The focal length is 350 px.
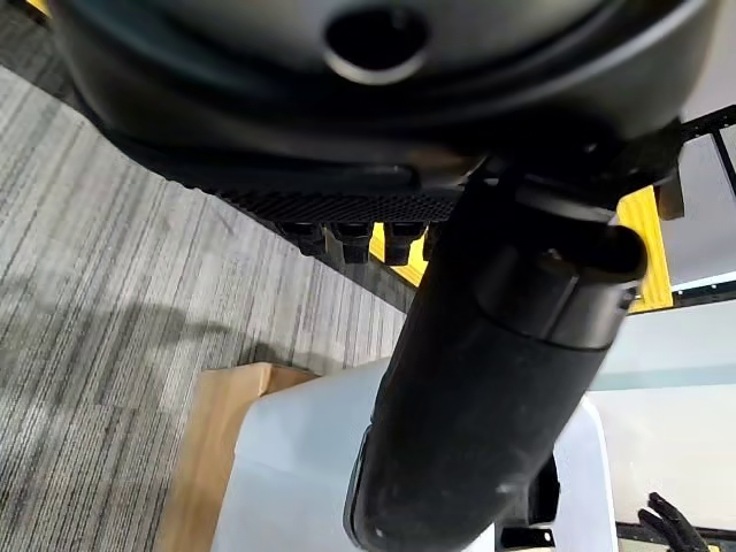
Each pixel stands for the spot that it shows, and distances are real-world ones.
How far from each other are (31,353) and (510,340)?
1.723 ft

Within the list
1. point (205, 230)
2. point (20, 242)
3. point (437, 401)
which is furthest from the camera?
point (205, 230)

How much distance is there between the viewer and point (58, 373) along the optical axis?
395mm

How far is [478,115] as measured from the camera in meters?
0.049

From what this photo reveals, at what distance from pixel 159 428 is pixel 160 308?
6.18 inches

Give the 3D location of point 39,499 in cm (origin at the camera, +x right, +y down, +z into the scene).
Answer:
(-36.5, 22.2, 36.1)

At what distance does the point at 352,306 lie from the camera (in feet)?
2.582

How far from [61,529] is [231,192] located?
52.0cm

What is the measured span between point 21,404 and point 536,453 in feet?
1.706

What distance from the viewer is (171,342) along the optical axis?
18.98 inches

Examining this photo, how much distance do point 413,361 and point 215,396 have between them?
493 mm

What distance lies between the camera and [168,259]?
0.503 meters

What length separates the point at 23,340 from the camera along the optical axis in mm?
379

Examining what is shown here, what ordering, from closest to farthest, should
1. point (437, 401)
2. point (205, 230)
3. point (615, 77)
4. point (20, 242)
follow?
point (615, 77), point (437, 401), point (20, 242), point (205, 230)

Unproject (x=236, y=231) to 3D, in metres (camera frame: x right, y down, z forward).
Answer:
(-0.253, -0.100, 0.597)

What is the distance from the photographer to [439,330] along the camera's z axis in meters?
0.067

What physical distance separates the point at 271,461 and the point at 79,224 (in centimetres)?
38.2

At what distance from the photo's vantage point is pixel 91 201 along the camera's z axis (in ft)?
1.481

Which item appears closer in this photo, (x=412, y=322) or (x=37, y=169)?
(x=412, y=322)

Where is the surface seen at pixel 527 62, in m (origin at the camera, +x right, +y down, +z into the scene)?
(0.018, -0.029, 0.044)

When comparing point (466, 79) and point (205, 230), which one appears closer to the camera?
point (466, 79)

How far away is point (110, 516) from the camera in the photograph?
0.400 meters

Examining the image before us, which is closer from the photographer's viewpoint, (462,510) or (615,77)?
(615,77)
